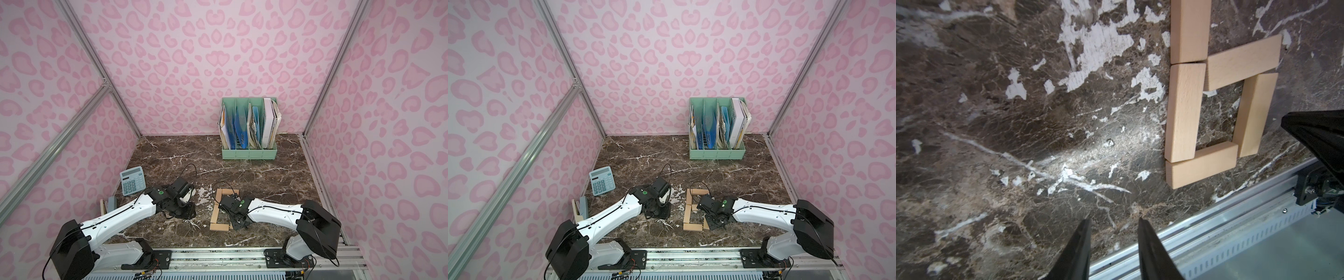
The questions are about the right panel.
### What's the along-axis gap between the gripper tips and the bottom bar at (1202, 167)?
87 millimetres

### Is the bottom bar at (1202, 167) rightward of where the gripper currently is? Write 1 for yes and 0 for no.
1

